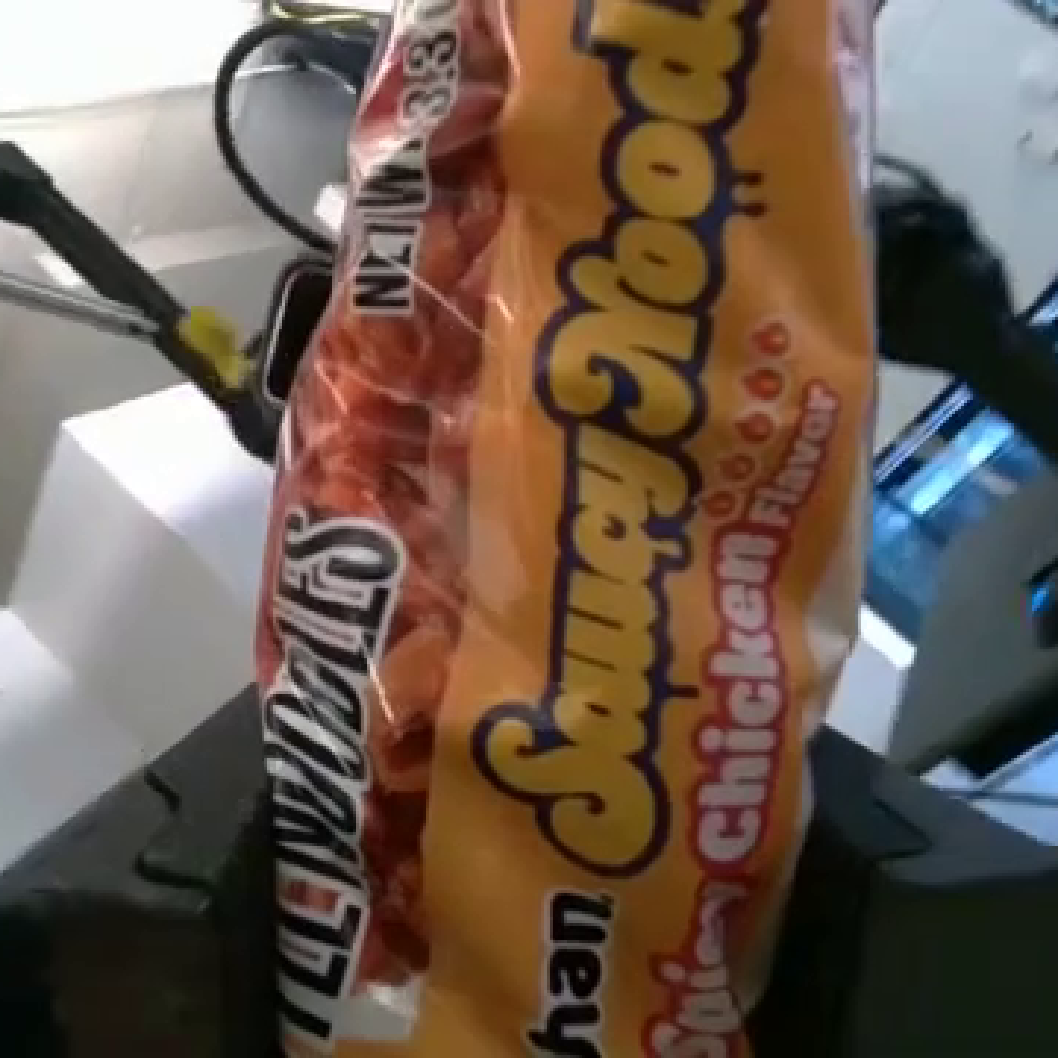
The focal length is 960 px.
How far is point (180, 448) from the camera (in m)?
3.608
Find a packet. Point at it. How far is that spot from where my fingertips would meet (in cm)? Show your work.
Where the fingertips would meet: pixel (490, 691), depth: about 10.9 cm
Packet: pixel (615, 442), depth: about 6.9 cm
Ahead = object depth - fingertip depth = 6.9 - 10.9 = -4.0 cm
Right of the fingertips: about 0.5 cm
Down from the fingertips: about -2.5 cm
Distance = sqrt(ahead^2 + right^2 + down^2) = sqrt((-4.0)^2 + 0.5^2 + (-2.5)^2) = 4.7 cm
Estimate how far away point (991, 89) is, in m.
2.618
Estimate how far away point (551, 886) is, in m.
0.067
